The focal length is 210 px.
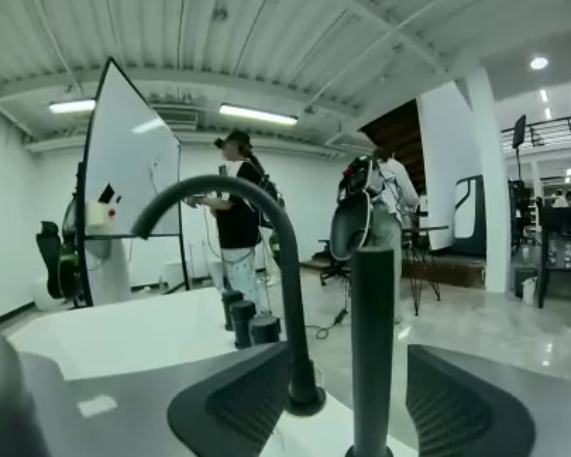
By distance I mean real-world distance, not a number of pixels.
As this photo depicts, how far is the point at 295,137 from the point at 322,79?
5.646ft

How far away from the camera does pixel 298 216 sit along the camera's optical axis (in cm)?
436.7

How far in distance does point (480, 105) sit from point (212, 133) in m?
3.83

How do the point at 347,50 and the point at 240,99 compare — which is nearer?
the point at 347,50

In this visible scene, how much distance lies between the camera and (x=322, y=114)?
134.03 inches

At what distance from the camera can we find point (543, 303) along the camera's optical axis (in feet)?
2.63

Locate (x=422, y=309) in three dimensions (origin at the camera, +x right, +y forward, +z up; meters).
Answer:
(1.140, 1.474, -0.705)

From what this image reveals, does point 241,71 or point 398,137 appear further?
point 398,137

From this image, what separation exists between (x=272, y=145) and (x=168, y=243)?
98.11 inches

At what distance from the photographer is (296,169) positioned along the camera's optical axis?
14.357 ft

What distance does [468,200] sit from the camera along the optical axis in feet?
6.49

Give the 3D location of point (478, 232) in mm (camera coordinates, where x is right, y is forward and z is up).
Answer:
(2243, 1826, -4)

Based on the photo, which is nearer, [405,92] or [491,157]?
[491,157]

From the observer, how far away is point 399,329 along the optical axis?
127.3cm

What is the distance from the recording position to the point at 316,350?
127.8 centimetres

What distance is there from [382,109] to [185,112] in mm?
2944

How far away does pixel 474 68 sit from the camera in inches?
56.41

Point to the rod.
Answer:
(371, 340)
